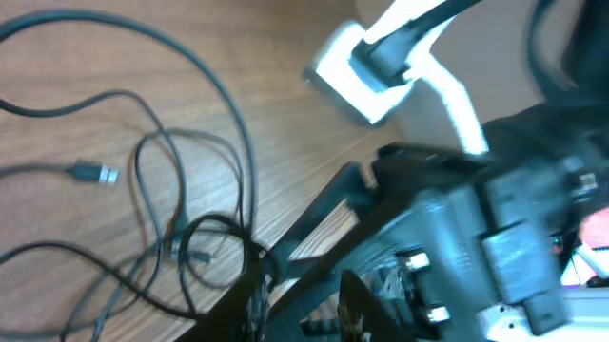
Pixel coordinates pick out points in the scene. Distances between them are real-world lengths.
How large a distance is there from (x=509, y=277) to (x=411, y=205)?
43mm

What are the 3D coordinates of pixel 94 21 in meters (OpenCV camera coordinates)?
(-0.193, -0.138, 0.279)

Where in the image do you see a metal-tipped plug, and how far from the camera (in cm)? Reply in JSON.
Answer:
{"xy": [96, 173], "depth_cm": 24.7}

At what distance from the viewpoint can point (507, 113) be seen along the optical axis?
29.20 inches

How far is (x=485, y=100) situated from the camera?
759 mm

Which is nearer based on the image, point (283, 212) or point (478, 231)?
point (478, 231)

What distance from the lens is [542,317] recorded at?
0.106m

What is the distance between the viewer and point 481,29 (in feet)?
2.358

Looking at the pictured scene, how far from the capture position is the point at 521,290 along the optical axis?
0.104 metres

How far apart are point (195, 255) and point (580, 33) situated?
0.308 m

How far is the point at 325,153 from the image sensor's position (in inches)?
20.79

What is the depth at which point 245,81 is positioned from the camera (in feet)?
1.375

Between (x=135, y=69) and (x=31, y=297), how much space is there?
0.207 metres

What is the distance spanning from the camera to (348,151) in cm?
59.5

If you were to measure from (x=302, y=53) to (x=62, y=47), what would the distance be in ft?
1.233

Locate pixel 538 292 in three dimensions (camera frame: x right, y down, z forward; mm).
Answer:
(80, 41, 105)

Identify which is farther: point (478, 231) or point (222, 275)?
point (222, 275)

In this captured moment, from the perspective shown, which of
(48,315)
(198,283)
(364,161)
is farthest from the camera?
(364,161)
